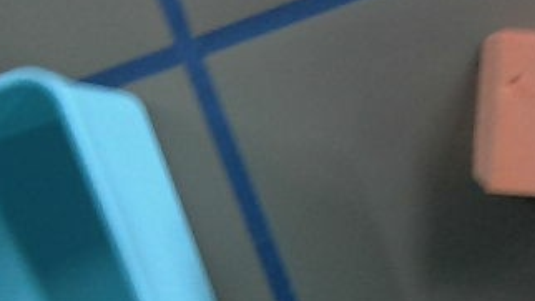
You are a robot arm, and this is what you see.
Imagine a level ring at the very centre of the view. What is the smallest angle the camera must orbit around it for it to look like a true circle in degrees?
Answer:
10°.
